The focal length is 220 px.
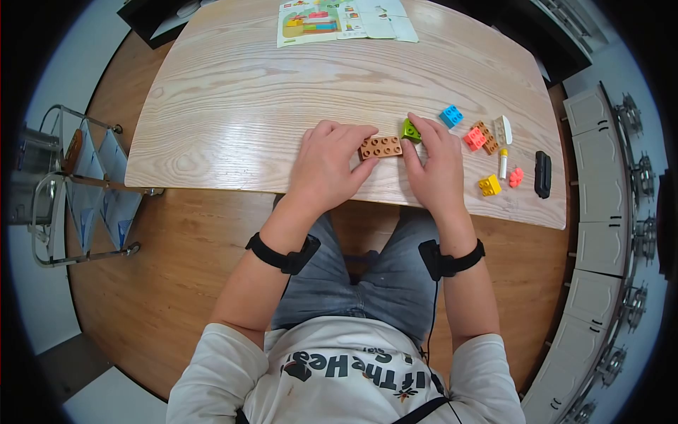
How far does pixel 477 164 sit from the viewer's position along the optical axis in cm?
32.4

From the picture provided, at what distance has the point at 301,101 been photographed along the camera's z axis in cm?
31.5

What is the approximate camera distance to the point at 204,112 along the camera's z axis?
1.001ft

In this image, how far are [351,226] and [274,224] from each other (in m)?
0.769

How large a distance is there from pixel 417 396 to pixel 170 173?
533 mm

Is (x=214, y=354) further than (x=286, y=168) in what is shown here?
No

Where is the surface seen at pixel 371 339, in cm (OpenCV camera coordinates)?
(4.8, 19.1, 32.3)

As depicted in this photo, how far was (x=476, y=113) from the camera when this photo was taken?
0.323m

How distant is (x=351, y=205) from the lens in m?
1.007

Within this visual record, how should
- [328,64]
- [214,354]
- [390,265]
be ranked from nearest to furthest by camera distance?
[214,354]
[328,64]
[390,265]

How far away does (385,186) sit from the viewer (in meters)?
0.321

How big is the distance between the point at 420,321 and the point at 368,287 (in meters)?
0.152

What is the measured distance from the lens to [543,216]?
1.100 feet

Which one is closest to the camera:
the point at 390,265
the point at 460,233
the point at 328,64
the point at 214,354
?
the point at 214,354

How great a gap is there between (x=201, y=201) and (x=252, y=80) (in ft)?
3.166

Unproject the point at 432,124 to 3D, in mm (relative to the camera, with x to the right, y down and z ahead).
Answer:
(136, -150, 286)

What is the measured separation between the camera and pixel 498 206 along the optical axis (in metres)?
0.331

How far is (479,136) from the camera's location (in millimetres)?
305

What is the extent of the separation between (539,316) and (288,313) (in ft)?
6.961

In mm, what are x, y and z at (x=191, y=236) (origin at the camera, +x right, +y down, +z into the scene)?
(-845, 69, 1012)

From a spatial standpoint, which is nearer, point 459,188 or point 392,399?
point 392,399

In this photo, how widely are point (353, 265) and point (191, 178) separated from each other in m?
0.876

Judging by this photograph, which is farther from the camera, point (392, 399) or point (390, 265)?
point (390, 265)
